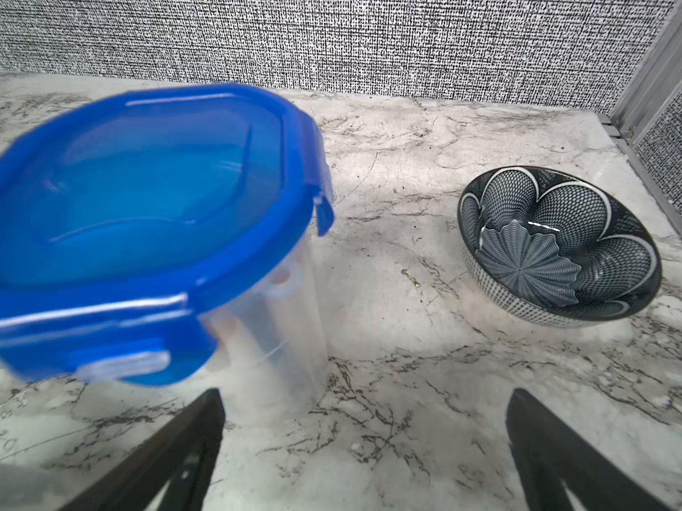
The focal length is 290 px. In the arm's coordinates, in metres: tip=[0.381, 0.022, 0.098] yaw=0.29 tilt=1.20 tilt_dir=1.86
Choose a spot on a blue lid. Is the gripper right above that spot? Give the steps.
Blue lid: at (141, 206)
Where the gripper would land: (366, 456)
Error right in the image ≈ -0.062 m
Error up in the image ≈ 0.031 m
Image right, in the arm's axes = (cos(yaw), sin(yaw)) = (cos(0.29), sin(0.29)) = (0.958, 0.286)
Image up, in the arm's axes = (-sin(yaw), cos(yaw)) = (-0.286, 0.958)
Move = error right × image right + error up × image up = -0.062 × (0.958, 0.286) + 0.031 × (-0.286, 0.958) = (-0.068, 0.012) m
Target = tip + move = (0.381, 0.022) + (-0.068, 0.012) = (0.313, 0.034) m
Length of the move = √((-0.068)² + 0.012²) = 0.069 m
Lined up (within 0.02 m)? 0.069 ≥ 0.02, so no
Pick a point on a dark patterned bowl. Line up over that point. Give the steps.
Dark patterned bowl: at (560, 253)
Where the gripper would land: (366, 456)
Error right in the image ≈ 0.139 m
Error up in the image ≈ 0.111 m
Image right, in the arm's axes = (cos(yaw), sin(yaw)) = (cos(0.29), sin(0.29)) = (0.958, 0.286)
Image up, in the arm's axes = (-sin(yaw), cos(yaw)) = (-0.286, 0.958)
Move = error right × image right + error up × image up = 0.139 × (0.958, 0.286) + 0.111 × (-0.286, 0.958) = (0.101, 0.146) m
Target = tip + move = (0.381, 0.022) + (0.101, 0.146) = (0.482, 0.168) m
Length of the move = √(0.101² + 0.146²) = 0.178 m
Lined up before moving (within 0.02 m)? 0.178 ≥ 0.02, so no
